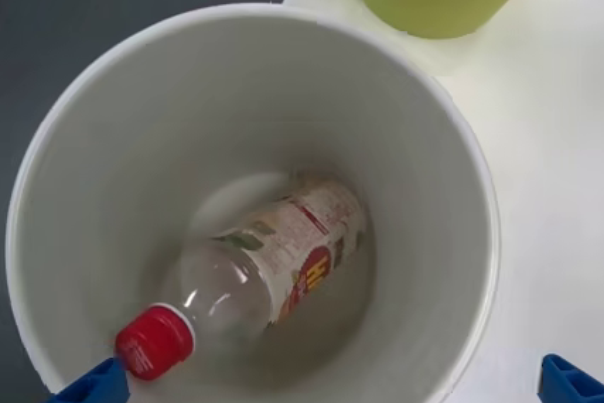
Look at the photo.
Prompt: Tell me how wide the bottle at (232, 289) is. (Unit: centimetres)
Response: about 5.9 centimetres

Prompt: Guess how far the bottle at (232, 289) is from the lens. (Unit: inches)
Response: about 11.9 inches

